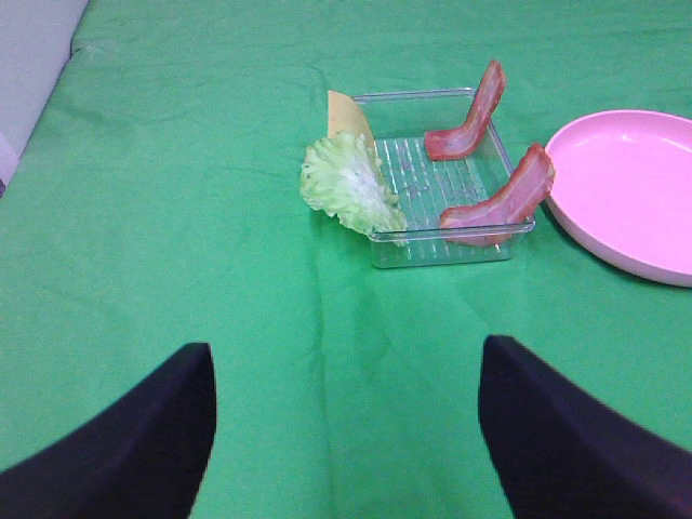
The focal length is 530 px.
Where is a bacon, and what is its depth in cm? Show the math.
Position in the image: (446, 145)
Opposite edges: (434, 159), (506, 79)
Span in the image = √((506 - 434)² + (159 - 79)²) = 108 px
Actual span ≈ 10.2 cm
Depth = focal length · actual span / span in the image = 530 · 10.2 / 108 = 50.1 cm
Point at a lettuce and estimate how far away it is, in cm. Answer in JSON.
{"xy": [342, 183], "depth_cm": 43.6}
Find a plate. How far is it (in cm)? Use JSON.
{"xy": [621, 195], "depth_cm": 50.0}
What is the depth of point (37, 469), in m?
0.07
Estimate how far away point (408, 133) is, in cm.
56.6
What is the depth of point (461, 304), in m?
0.43
